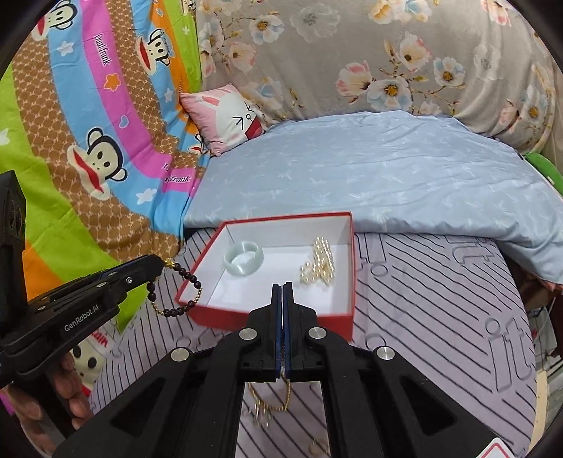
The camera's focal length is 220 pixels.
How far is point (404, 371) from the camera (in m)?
0.053
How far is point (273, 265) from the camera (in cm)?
36.7
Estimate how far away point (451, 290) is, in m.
0.235
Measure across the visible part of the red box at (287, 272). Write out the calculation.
Actual size: about 24.6 cm
Edge pixels: (193, 266), (355, 277)
Size in pixels = sqrt((355 - 193)^2 + (277 - 266)^2) = 162 px
